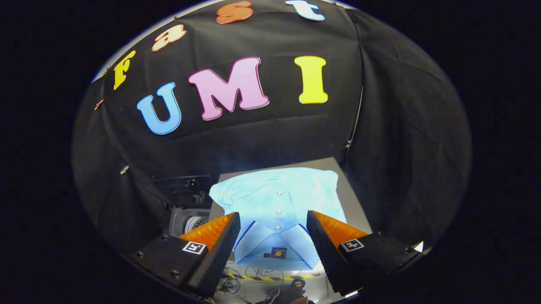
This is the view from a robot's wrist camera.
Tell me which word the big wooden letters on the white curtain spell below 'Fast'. UMI, but the curtain is black.
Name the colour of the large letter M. Pink.
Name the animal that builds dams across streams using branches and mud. The beaver.
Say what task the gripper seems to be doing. Handling or folding a shirt.
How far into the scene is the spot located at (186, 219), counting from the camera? About 589 millimetres
